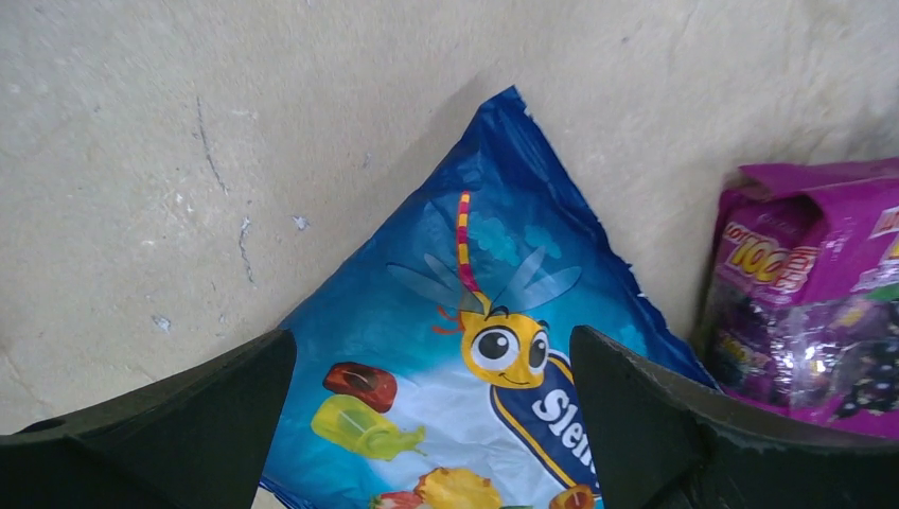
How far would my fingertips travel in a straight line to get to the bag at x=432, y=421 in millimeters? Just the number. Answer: 52
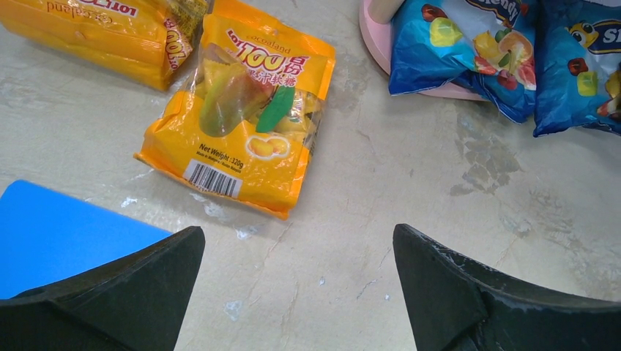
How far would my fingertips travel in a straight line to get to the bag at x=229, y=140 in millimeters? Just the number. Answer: 128
